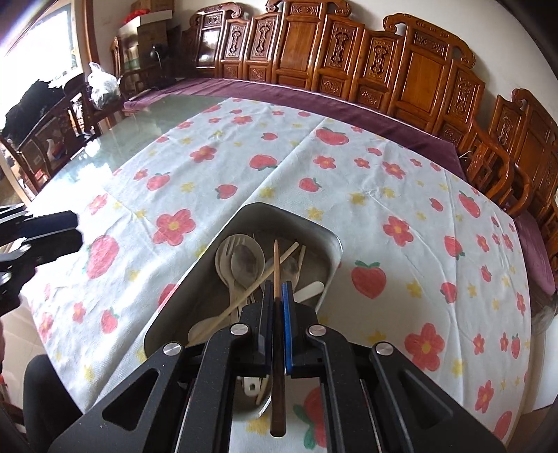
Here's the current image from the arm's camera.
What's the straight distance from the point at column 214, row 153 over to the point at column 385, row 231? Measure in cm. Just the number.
34.1
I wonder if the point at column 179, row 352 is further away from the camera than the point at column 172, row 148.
No.
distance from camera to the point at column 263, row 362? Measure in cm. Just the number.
6.6
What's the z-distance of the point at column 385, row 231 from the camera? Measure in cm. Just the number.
29.5
